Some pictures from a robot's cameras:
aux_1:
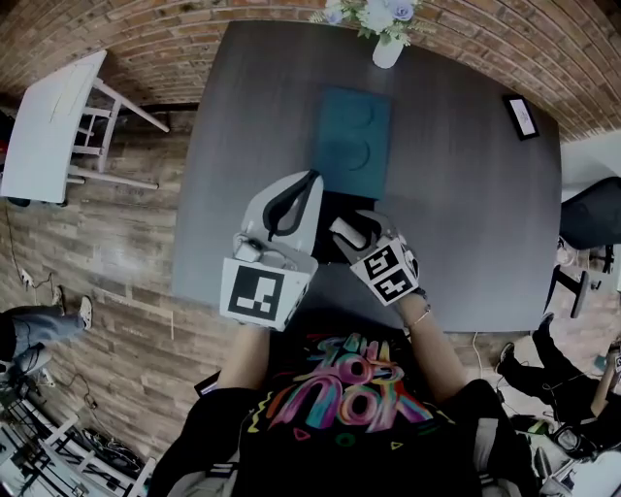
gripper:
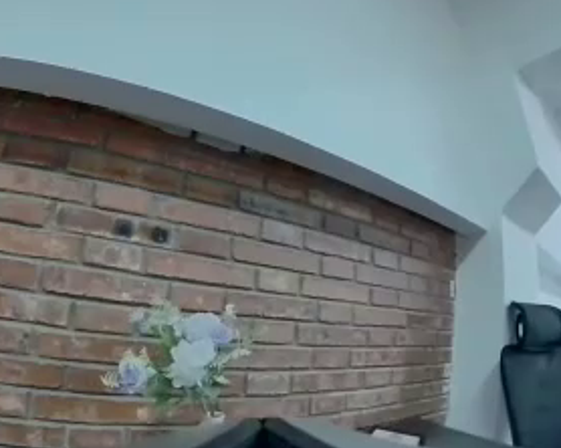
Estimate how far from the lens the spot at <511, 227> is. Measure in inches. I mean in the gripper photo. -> approx. 38.4 inches
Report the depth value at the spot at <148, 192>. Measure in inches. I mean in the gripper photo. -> approx. 22.0 inches
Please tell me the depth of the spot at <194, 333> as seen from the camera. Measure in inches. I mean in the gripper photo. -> approx. 15.8 inches
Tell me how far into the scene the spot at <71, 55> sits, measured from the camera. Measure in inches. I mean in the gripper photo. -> approx. 15.9 inches
